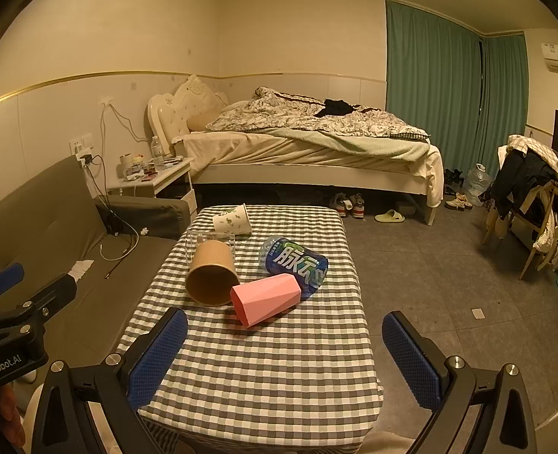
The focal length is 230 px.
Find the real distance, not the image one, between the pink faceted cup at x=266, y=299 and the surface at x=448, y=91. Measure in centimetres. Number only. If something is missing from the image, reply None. 358.4
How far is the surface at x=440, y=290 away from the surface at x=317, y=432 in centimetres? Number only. 116.2
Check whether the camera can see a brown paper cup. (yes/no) Yes
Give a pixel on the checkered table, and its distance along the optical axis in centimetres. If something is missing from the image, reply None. x=270, y=386, 24.9 cm
